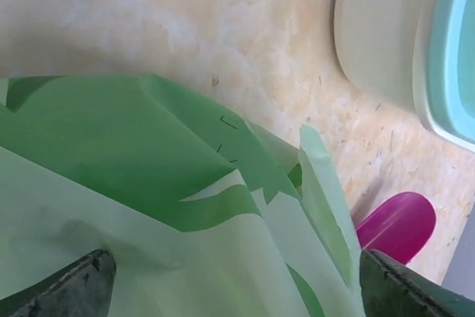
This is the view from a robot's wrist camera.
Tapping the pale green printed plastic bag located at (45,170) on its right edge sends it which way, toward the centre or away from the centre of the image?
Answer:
away from the centre
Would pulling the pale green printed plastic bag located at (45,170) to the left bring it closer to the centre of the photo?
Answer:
no
